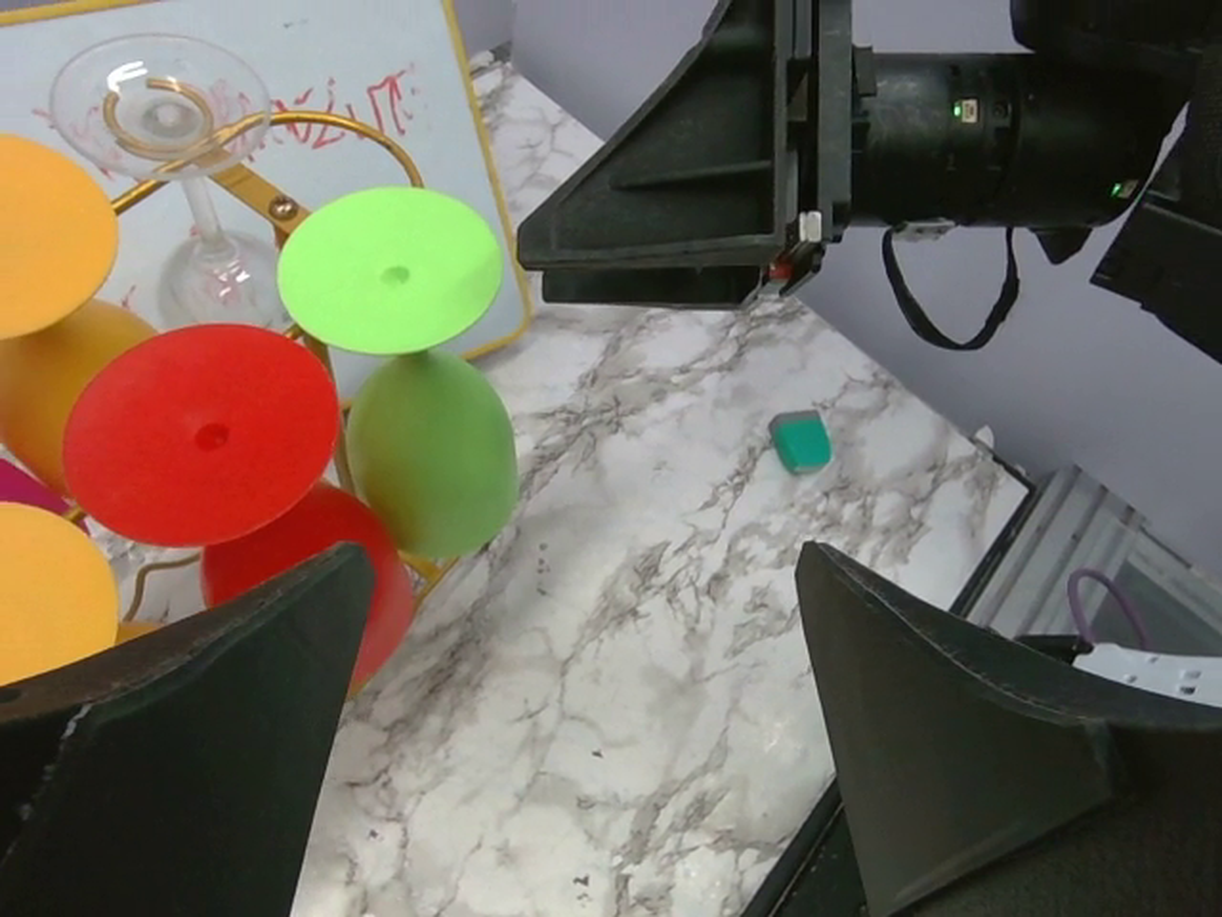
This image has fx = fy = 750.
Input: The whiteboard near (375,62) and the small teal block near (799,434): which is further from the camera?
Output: the small teal block
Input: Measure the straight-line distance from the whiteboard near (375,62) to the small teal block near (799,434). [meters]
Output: roughly 0.43 meters
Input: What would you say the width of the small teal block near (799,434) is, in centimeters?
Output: roughly 5 centimeters
